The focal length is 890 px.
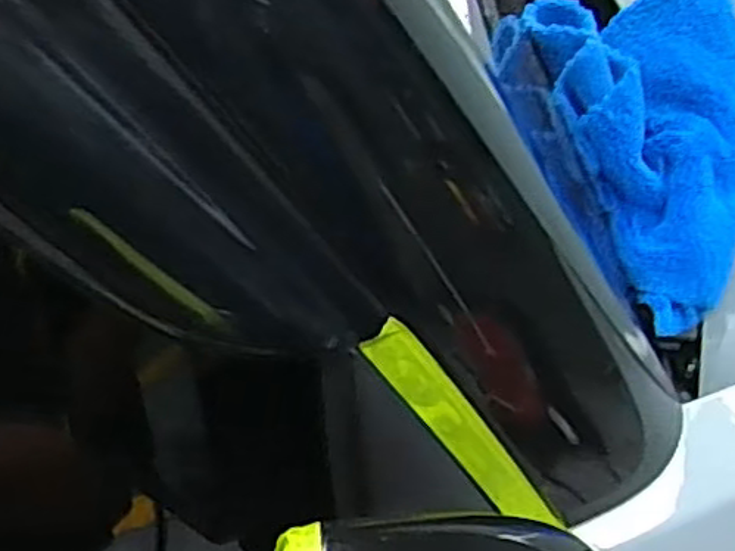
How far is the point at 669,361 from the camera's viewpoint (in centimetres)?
54.7

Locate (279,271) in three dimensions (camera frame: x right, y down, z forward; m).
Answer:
(-0.029, -0.001, 0.290)

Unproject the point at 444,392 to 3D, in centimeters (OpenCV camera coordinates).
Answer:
(3.0, 4.6, 35.5)

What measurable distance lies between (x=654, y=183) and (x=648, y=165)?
0.022 m

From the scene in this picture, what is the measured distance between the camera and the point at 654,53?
54.1 centimetres

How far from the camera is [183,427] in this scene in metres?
0.603

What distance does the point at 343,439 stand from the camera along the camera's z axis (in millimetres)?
345

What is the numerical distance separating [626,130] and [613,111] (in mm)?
14

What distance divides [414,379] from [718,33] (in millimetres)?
327

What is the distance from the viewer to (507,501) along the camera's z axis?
1.341ft

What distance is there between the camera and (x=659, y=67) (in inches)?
21.16

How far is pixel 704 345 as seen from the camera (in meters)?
0.563

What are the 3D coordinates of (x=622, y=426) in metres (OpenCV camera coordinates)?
(0.137, 0.081, 0.482)

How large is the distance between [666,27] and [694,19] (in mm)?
16

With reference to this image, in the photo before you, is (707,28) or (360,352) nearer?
(360,352)

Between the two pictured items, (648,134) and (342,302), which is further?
(648,134)

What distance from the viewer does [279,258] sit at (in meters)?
0.289

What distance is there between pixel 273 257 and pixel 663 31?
360mm

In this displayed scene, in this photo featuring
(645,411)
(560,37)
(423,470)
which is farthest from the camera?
(560,37)

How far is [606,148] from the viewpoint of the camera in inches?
20.27

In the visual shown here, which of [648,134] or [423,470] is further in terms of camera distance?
[648,134]

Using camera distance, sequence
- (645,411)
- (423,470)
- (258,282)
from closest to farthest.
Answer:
(258,282) < (423,470) < (645,411)

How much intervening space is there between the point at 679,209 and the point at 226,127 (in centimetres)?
33.1
